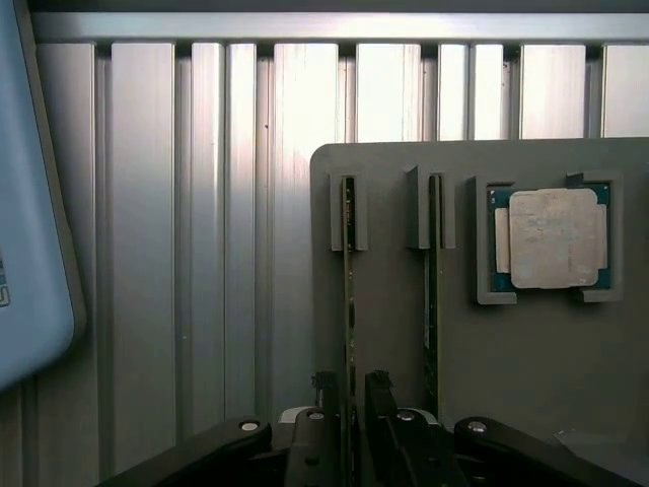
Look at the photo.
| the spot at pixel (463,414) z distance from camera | 7.4 in |
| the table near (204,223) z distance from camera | 7.7 in |
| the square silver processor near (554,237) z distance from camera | 6.8 in |
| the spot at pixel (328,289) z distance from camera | 7.5 in |
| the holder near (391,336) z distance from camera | 7.4 in |
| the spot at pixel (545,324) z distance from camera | 7.3 in |
